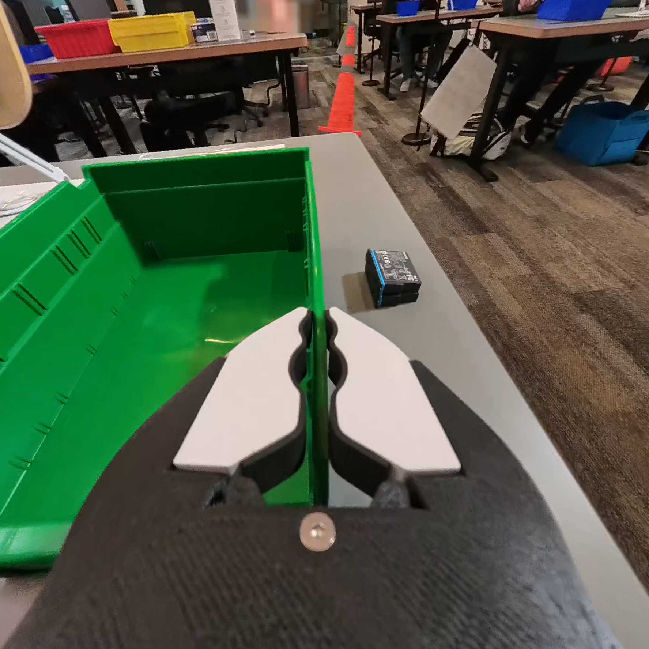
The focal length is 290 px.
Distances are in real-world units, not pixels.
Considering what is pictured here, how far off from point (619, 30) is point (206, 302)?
2278 millimetres

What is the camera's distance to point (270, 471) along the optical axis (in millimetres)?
70

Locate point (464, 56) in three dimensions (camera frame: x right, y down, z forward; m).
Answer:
(0.894, -1.722, 1.933)

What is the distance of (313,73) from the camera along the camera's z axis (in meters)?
4.85

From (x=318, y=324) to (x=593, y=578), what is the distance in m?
0.18

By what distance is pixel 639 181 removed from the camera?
1.87m

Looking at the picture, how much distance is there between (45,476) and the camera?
0.18 metres

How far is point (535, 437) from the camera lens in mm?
188

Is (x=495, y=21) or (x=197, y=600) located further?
(x=495, y=21)

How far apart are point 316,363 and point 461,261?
1502 mm

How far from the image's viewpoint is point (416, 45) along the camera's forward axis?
3520mm

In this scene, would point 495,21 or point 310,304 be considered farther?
point 495,21

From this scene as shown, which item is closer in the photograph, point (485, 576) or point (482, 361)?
point (485, 576)

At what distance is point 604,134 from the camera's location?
1918mm

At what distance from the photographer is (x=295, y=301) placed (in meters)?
0.28

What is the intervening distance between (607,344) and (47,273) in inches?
58.98

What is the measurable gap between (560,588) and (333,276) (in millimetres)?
278

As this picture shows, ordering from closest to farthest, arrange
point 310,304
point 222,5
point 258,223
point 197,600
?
point 197,600
point 310,304
point 258,223
point 222,5

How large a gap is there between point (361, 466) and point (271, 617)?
0.03 metres

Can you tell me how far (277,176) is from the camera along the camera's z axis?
0.951ft

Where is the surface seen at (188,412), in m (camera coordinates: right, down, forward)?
(-0.036, 0.023, 0.076)

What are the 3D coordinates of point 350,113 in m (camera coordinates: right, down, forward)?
(0.221, -1.841, 2.600)

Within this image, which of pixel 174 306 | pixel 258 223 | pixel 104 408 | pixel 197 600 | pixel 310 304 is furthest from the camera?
pixel 258 223
